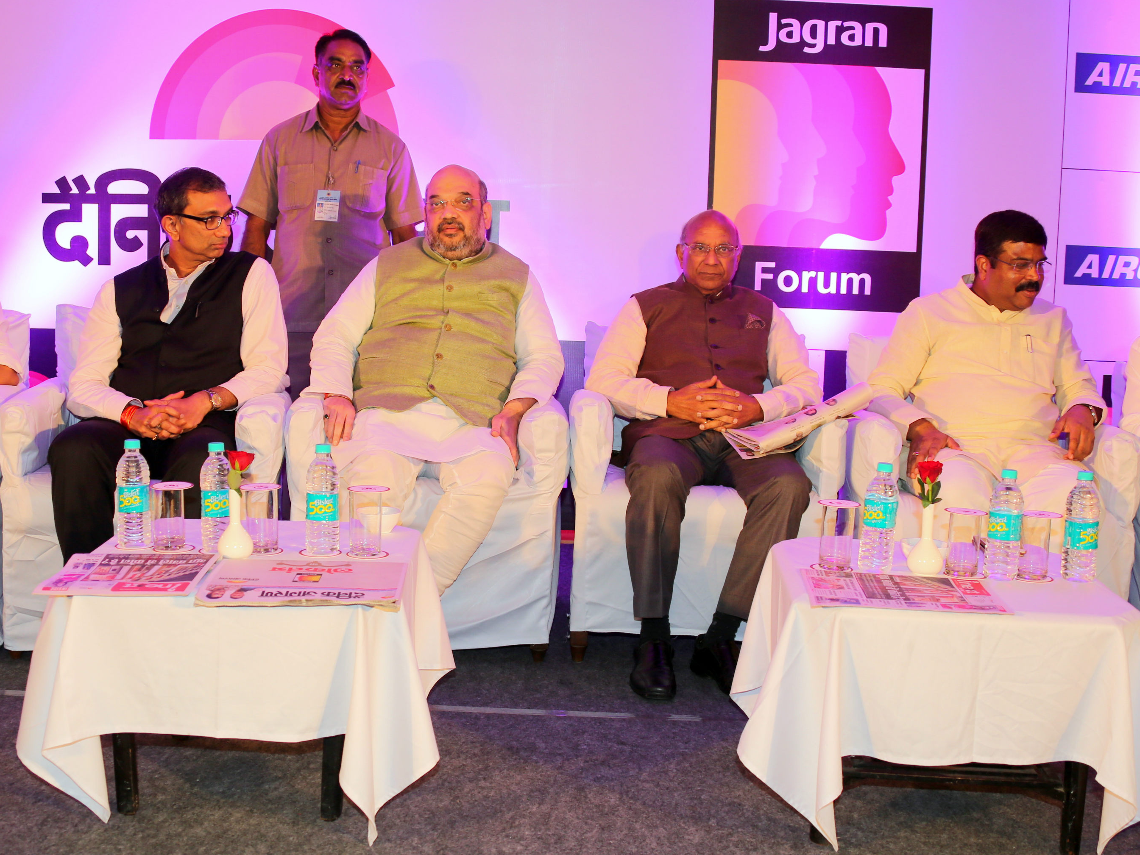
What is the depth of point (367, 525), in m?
2.232
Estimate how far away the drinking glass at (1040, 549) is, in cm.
219.7
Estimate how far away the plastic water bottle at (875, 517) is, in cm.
219.9
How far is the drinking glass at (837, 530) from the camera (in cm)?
219.7
